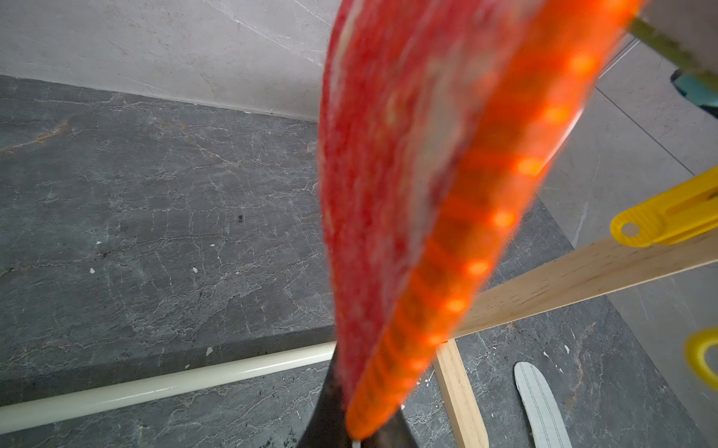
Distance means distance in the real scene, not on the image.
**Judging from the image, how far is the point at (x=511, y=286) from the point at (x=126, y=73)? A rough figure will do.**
My estimate is 19 inches.

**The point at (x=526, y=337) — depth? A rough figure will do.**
Looks like 13 inches.

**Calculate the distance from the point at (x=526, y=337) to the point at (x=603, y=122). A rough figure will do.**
Approximately 18 inches.

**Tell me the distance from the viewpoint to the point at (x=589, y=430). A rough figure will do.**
Around 12 inches.

